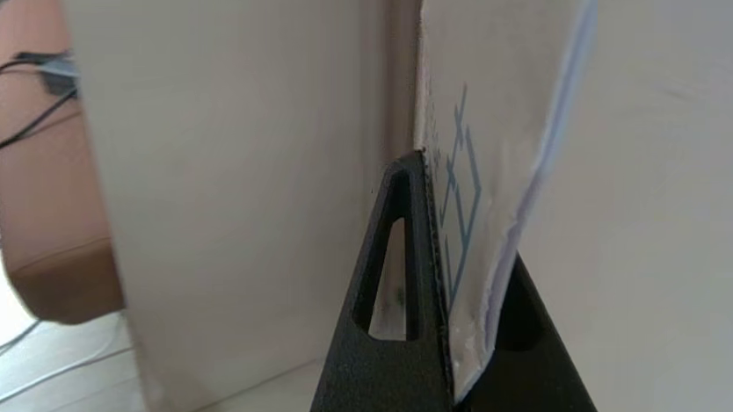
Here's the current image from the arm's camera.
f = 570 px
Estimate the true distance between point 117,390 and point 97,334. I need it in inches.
Straight line: 6.0 in.

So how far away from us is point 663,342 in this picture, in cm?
Close to 29.5 cm.

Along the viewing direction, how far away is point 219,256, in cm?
It's 84.8 cm away.

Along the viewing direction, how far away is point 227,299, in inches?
Somewhere near 35.8 in.

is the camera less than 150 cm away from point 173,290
Yes.

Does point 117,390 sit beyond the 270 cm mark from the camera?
No.

